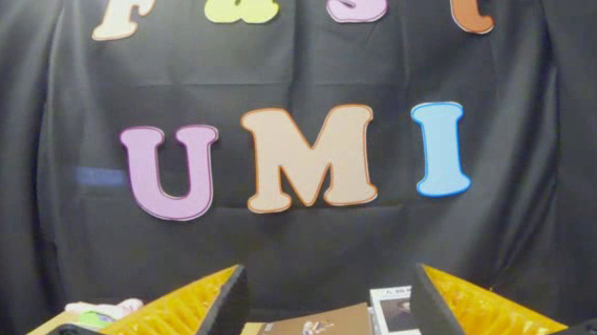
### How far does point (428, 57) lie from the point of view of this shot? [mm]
982 mm

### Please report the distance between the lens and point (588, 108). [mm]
786 mm

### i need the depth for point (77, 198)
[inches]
38.4 in

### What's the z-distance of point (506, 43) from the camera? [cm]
96.3 cm

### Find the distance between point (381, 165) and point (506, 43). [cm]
67.8 cm

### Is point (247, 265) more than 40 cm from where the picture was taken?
Yes

